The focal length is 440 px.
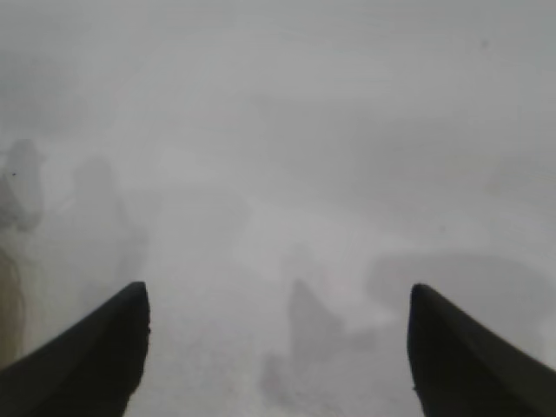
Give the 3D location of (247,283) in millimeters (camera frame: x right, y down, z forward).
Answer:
(-19, 49, 256)

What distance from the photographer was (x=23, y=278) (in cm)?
31.5

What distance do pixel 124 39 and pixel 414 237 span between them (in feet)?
0.905

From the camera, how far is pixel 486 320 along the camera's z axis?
20.9 centimetres

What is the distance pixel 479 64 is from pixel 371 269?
129 millimetres

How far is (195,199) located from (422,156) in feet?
0.464

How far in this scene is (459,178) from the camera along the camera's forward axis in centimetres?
23.4

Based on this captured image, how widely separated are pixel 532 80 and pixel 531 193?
6.3 cm

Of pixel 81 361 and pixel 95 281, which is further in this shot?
pixel 95 281

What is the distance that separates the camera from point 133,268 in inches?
11.29

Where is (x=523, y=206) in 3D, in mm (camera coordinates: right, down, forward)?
(118, 4, 219)

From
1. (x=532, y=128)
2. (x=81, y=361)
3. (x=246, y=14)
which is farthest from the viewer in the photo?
(x=246, y=14)

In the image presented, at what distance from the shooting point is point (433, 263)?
22.5 centimetres

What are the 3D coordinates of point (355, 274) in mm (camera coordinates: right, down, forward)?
(40, 40, 236)

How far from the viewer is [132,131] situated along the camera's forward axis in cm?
32.5

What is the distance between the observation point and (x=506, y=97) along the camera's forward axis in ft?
0.782

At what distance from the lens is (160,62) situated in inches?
13.28

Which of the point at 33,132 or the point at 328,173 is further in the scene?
the point at 33,132

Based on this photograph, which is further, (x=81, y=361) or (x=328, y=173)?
(x=328, y=173)

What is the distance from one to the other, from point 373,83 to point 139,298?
0.206 m

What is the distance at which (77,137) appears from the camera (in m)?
0.342

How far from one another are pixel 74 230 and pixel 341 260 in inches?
7.56

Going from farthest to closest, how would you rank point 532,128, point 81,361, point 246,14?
point 246,14 → point 532,128 → point 81,361
